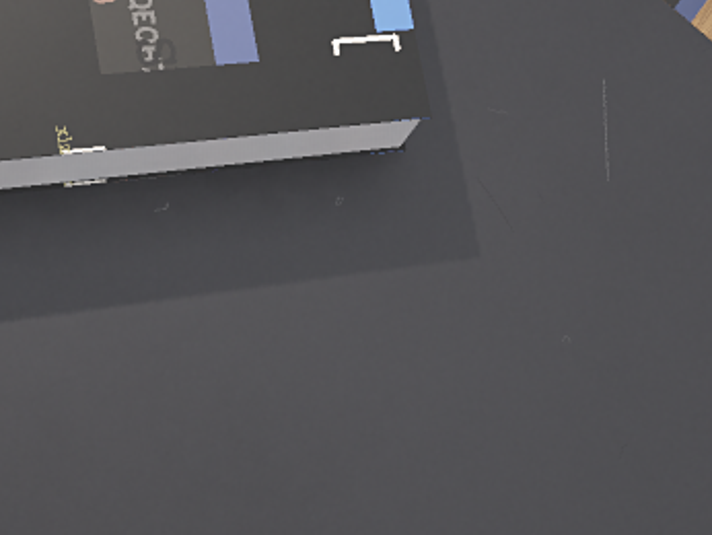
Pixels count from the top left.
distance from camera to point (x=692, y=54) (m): 0.428
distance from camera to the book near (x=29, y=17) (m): 0.334
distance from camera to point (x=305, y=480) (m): 0.351
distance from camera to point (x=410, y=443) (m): 0.363
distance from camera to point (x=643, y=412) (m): 0.386
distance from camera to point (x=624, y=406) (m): 0.385
